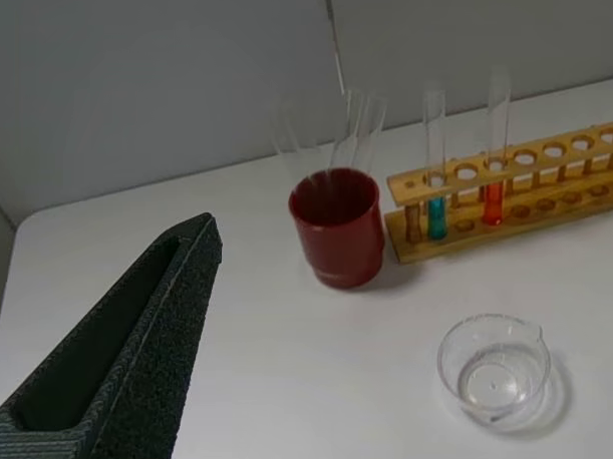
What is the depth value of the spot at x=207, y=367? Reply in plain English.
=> Approximately 22.9 inches.
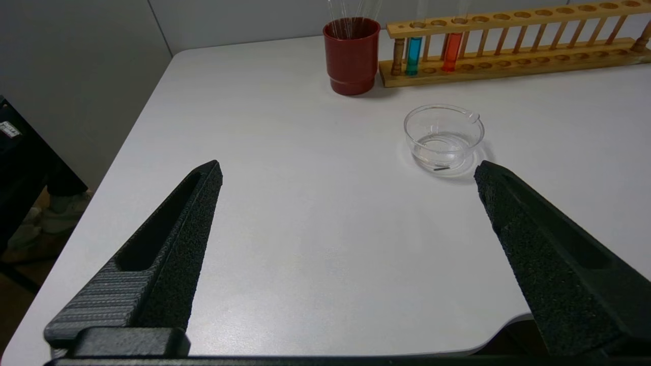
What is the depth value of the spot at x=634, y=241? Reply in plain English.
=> Approximately 11.7 inches.
